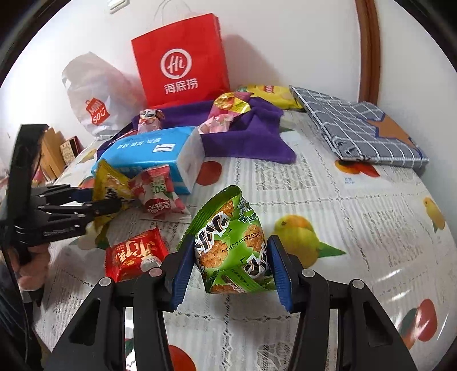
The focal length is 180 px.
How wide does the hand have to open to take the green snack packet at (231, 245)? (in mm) It measures about 45 mm.
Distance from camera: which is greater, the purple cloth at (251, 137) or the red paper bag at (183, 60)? The red paper bag sits farther back.
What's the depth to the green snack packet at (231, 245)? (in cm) I'd estimate 9.4 cm.
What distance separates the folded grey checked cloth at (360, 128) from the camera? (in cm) Depth: 26.8 cm.
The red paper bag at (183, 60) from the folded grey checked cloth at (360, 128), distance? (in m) Roughly 0.425 m.
